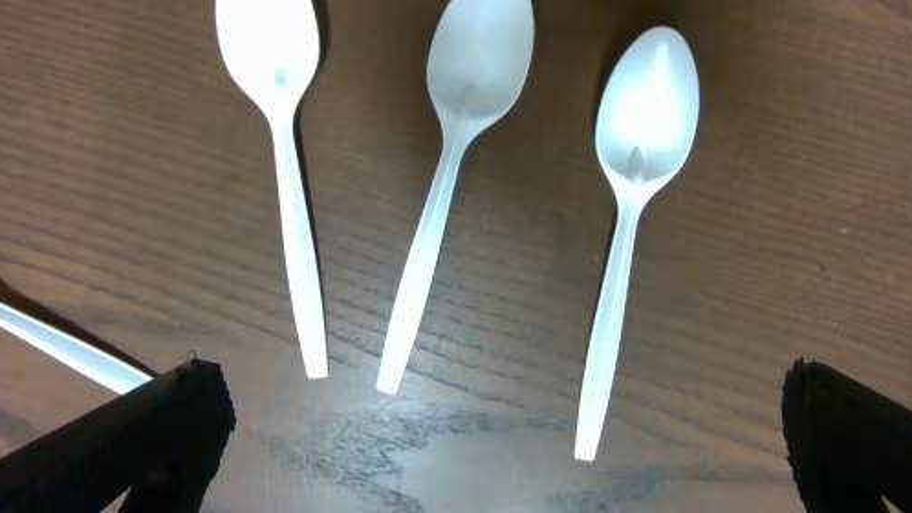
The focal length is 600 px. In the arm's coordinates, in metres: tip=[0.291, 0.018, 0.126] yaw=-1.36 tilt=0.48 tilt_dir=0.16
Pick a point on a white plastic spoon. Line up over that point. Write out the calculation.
White plastic spoon: at (268, 28)
Where the gripper would land: (486, 277)
Offset right in the image ~ -0.083 m
Offset up in the image ~ 0.093 m
Image right, in the arm's axes = (cos(yaw), sin(yaw)) = (cos(-1.36), sin(-1.36)) = (0.209, -0.978)
Image up, in the arm's axes = (-sin(yaw), cos(yaw)) = (0.978, 0.209)
Move = offset right * image right + offset up * image up = -0.083 * (0.209, -0.978) + 0.093 * (0.978, 0.209) = (0.074, 0.101) m
Goal = tip + move = (0.291, 0.018) + (0.074, 0.101) = (0.365, 0.119) m
Length of the move = sqrt(0.074**2 + 0.101**2) = 0.125 m
Lined up to begin with (within 0.02 m)? 0.125 >= 0.02, so no
